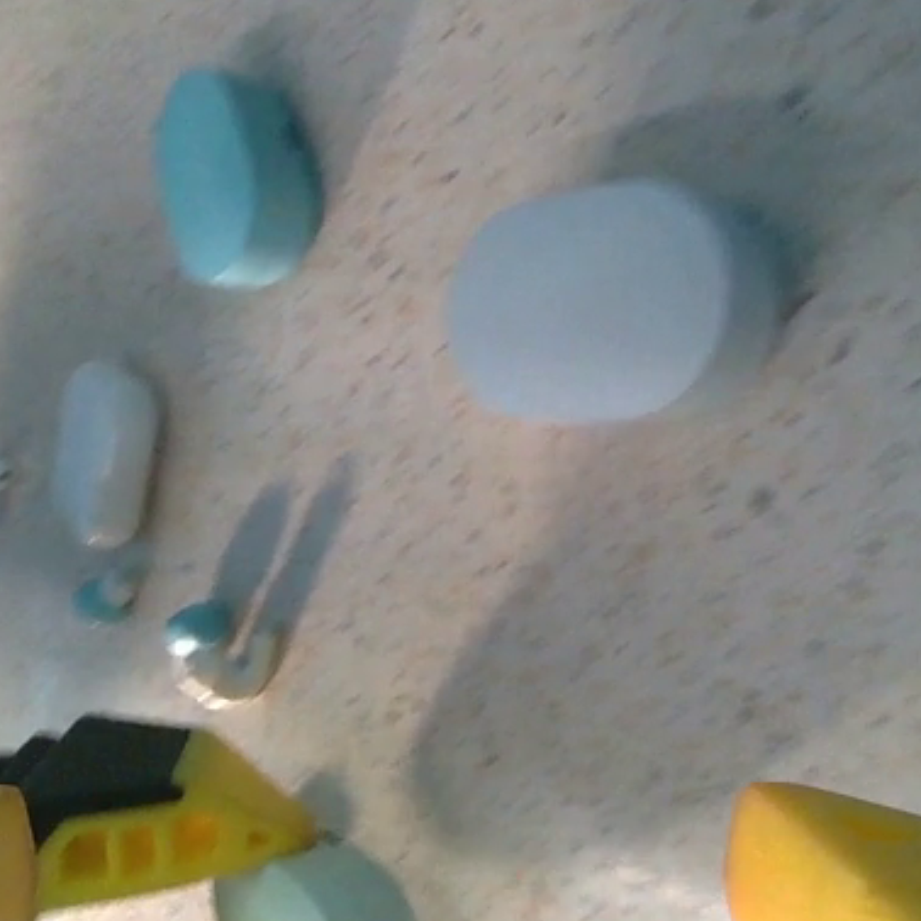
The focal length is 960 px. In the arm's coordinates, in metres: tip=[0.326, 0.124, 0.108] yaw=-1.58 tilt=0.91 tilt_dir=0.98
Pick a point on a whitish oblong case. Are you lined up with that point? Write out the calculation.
Whitish oblong case: at (105, 451)
Spot straight below the gripper: (806, 676)
Error right in the image ≈ -0.214 m
Error up in the image ≈ 0.042 m
Image right, in the arm's axes = (cos(yaw), sin(yaw)) = (cos(-1.58), sin(-1.58)) = (-0.009, -1.000)
Image up, in the arm's axes = (-sin(yaw), cos(yaw)) = (1.000, -0.009)
Move = error right × image right + error up × image up = -0.214 × (-0.009, -1.000) + 0.042 × (1.000, -0.009) = (0.044, 0.214) m
Goal = tip + move = (0.326, 0.124) + (0.044, 0.214) = (0.370, 0.338) m
Distance to move = √(0.044² + 0.214²) = 0.218 m
Lined up (within 0.02 m)? 0.218 ≥ 0.02, so no
